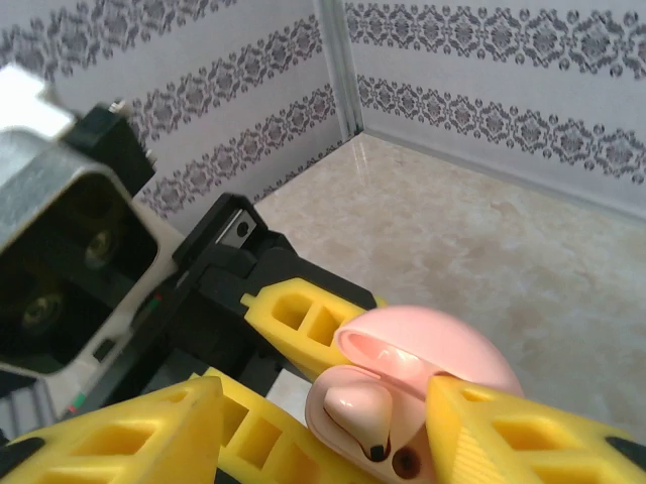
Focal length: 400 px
Q: gripper left or right of the empty socket at (407, 463)?
A: Left
Q: in the photo, does the case at (424, 353) have to go down or up to get to the empty socket at (407, 463)?
A: Down
Q: quick one: does the case at (424, 353) have to move left or right to line up with the gripper?
A: Left
